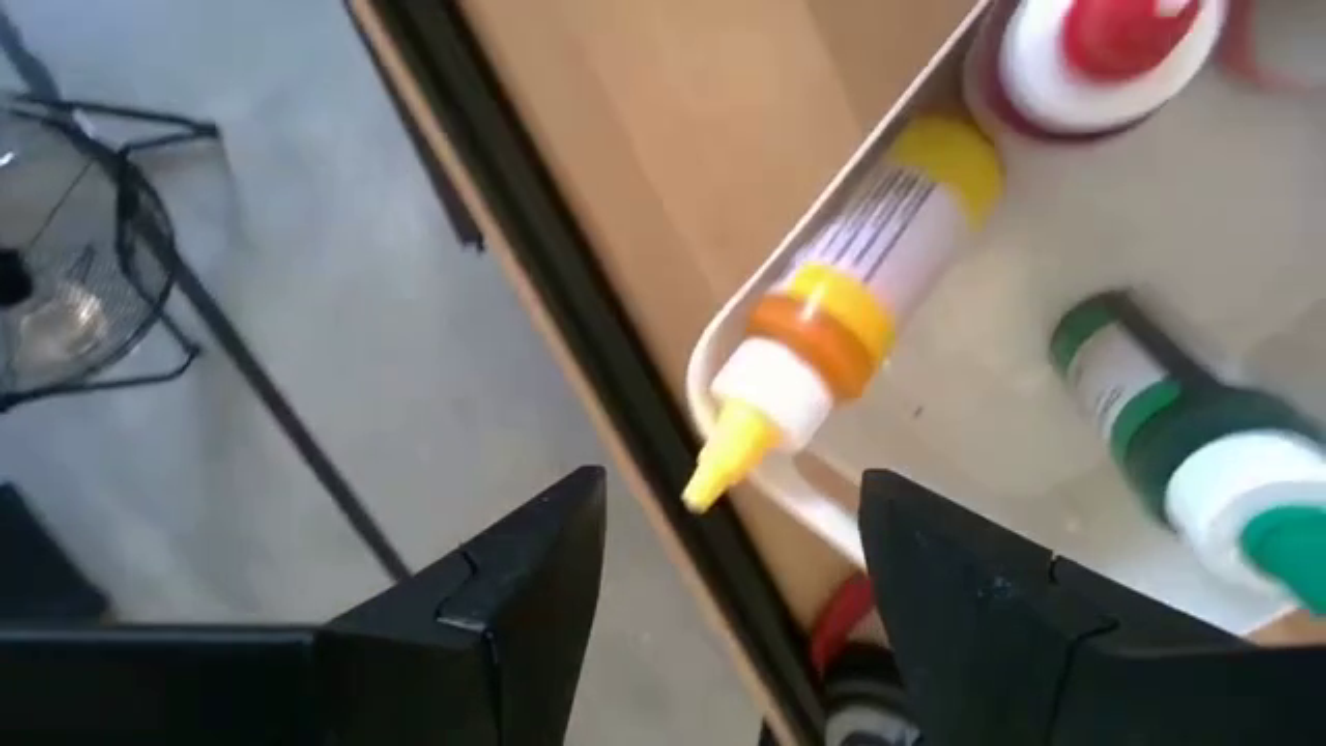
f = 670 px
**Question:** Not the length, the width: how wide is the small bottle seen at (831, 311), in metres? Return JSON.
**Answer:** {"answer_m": 0.03}

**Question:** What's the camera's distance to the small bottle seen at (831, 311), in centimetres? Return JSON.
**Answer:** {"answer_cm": 15}

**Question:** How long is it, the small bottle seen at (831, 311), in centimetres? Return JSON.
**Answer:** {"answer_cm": 12}

